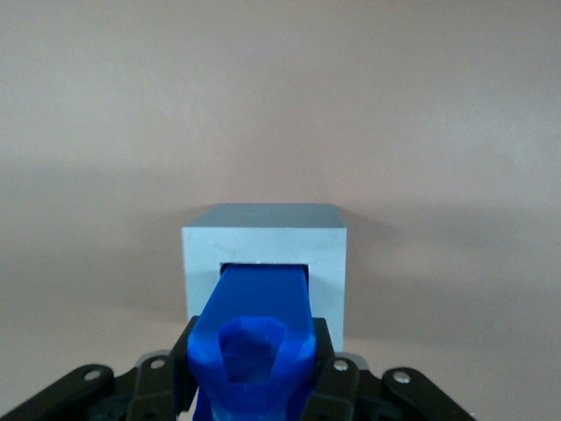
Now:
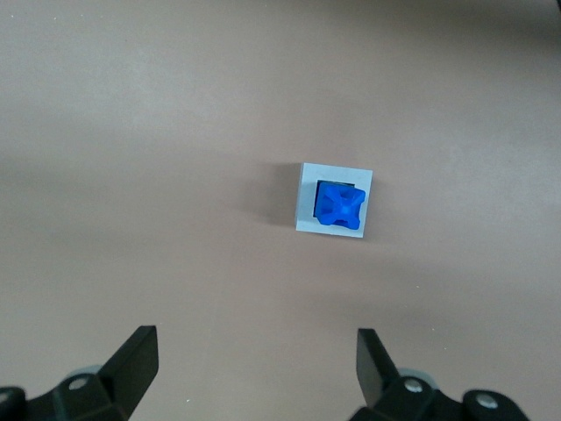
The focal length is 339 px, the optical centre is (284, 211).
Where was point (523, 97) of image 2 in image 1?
out of view
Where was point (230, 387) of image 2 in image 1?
out of view
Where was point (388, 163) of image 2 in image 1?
[392, 189]
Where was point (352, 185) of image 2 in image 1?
[303, 268]
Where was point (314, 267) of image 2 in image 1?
hidden
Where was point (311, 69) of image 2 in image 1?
[207, 18]
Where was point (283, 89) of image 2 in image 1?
[157, 67]
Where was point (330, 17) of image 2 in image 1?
out of view
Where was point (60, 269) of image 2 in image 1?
out of view
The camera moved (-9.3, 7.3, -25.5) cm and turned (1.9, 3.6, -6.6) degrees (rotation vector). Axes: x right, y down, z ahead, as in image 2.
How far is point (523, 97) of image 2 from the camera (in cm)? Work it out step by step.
Same point in image 1: out of view, so can't triangulate
Estimated depth ≈ 50.2 cm
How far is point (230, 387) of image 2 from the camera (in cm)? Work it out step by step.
Same point in image 1: out of view, so can't triangulate
Estimated depth ≈ 56.1 cm
